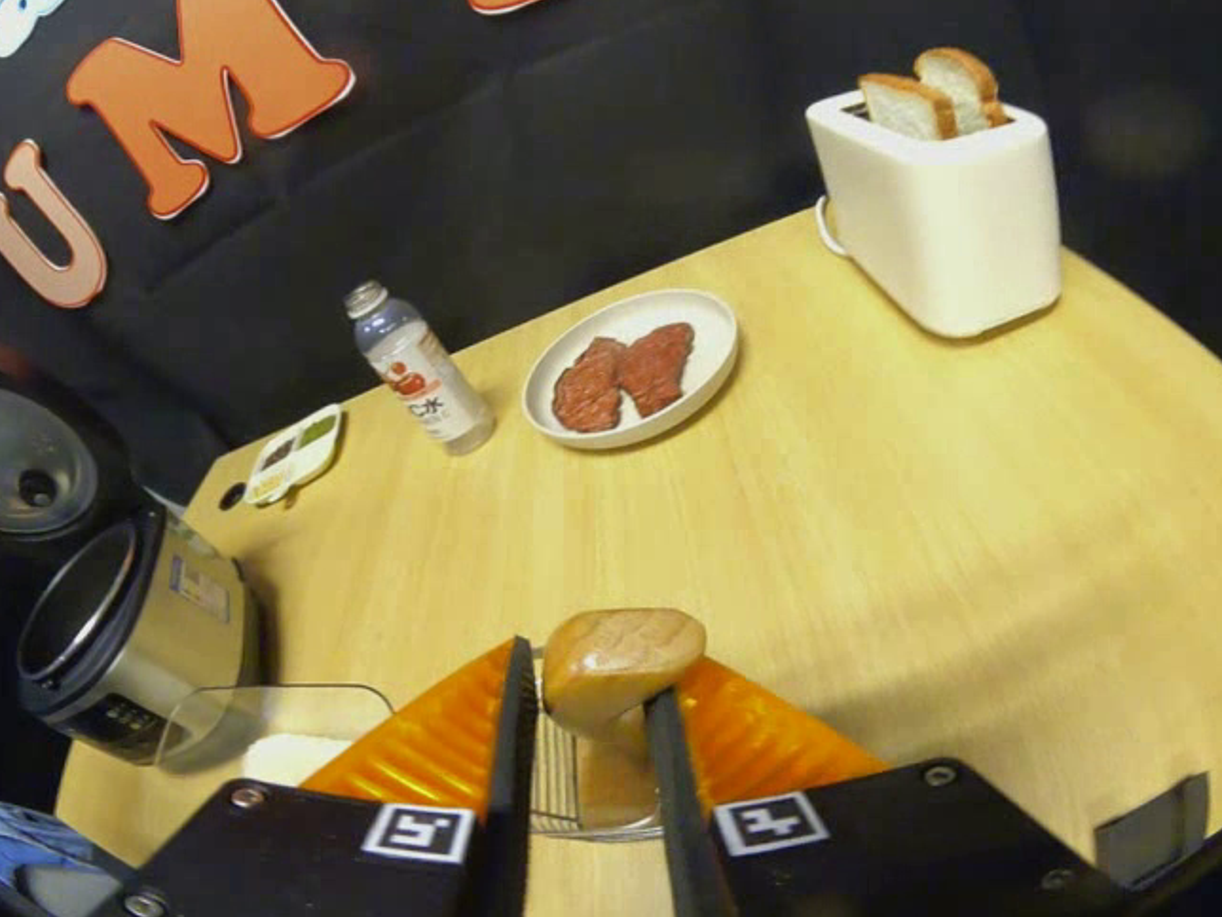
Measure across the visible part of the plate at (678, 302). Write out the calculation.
True size ≈ 20.5 cm
Opposite edges: (532, 420), (734, 319)
Size in the image = √((734 - 532)² + (420 - 319)²) = 226 px
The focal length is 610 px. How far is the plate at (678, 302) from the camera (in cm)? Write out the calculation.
Distance from the camera = focal length · true size / size in the image = 610 · 20.5 / 226 = 55.3 cm
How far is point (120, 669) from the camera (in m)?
0.267
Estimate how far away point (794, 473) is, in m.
0.358
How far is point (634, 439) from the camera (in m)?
0.452
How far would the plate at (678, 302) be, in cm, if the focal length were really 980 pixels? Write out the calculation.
Distance from the camera = focal length · true size / size in the image = 980 · 20.5 / 226 = 88.9 cm
